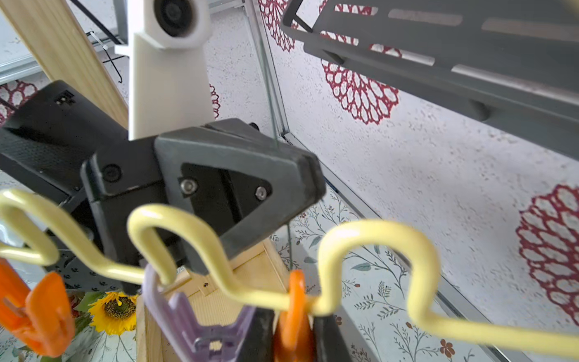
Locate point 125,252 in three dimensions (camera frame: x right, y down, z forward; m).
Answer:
(-0.076, 0.030, 0.132)

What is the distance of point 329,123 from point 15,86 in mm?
672

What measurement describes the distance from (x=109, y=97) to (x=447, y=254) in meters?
0.498

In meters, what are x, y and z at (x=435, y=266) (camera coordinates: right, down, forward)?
(0.037, 0.020, 0.071)

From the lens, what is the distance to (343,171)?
0.644m

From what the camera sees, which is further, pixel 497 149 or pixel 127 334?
pixel 127 334

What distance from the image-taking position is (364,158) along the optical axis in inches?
21.03

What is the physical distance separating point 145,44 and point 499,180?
34.9 centimetres

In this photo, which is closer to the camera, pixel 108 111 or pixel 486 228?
pixel 108 111

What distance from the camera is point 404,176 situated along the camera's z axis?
1.473 ft

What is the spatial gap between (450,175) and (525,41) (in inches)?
8.96

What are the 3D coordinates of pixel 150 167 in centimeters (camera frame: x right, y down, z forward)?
(-6.6, -0.6, 13.2)

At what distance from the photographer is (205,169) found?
133mm

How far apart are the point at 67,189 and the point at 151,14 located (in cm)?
11.8

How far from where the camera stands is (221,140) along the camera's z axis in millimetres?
120

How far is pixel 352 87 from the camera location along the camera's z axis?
471 mm

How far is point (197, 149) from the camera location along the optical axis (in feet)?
0.389

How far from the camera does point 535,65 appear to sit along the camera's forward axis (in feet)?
0.495

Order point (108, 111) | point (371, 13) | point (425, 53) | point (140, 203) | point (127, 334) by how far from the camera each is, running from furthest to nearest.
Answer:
1. point (127, 334)
2. point (108, 111)
3. point (371, 13)
4. point (425, 53)
5. point (140, 203)

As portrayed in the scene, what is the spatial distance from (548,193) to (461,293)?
9.26 inches

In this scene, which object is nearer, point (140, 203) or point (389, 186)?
point (140, 203)

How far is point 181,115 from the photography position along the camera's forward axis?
0.518ft

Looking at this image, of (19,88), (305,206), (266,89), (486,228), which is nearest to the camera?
(305,206)
